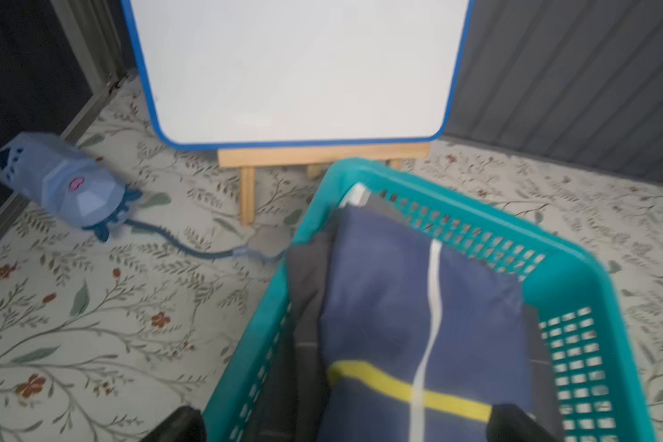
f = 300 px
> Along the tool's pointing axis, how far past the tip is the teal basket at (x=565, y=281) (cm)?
17.3 cm
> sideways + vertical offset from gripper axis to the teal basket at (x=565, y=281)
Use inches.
8.1 in to the right; 2.5 in down
